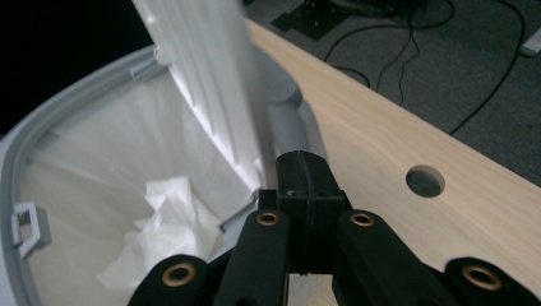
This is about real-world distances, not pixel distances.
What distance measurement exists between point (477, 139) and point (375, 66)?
1.775 feet

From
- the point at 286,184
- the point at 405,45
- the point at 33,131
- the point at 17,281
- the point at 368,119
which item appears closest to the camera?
the point at 286,184

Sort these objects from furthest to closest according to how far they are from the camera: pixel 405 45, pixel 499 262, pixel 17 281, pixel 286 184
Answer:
pixel 405 45 > pixel 499 262 > pixel 17 281 > pixel 286 184

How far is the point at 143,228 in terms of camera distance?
265 mm

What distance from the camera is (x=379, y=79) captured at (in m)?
1.30

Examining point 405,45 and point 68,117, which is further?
point 405,45

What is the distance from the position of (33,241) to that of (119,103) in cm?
11.5

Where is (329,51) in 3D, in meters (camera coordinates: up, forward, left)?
(0.528, 1.444, -0.312)

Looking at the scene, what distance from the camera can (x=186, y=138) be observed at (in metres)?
0.25

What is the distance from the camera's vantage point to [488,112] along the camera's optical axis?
112.1cm

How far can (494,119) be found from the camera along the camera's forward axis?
1.10 m

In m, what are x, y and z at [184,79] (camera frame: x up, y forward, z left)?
(0.054, 0.204, 0.063)

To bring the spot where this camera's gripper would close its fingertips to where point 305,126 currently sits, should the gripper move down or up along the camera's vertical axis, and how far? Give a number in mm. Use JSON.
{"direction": "up", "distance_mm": 22}

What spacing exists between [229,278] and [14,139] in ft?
0.72

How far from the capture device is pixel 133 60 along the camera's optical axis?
21.5 centimetres

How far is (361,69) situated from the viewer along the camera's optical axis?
134.9 centimetres

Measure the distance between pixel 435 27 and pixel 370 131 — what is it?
4.387ft

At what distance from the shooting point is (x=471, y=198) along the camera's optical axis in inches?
13.88

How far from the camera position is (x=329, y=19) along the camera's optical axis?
1566 millimetres

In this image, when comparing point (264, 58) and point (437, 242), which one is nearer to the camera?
point (264, 58)

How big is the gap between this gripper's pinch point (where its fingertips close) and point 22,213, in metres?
0.17

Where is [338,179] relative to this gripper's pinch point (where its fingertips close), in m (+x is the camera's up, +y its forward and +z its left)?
(-0.031, 0.285, -0.090)

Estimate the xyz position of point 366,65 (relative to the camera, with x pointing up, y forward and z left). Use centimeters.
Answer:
(42.8, 135.5, -47.4)

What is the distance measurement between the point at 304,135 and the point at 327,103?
1.075 ft

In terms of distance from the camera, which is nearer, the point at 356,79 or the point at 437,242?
the point at 437,242

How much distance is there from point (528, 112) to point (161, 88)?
55.63 inches

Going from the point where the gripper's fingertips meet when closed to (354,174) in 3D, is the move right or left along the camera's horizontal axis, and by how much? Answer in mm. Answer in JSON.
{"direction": "right", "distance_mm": 112}
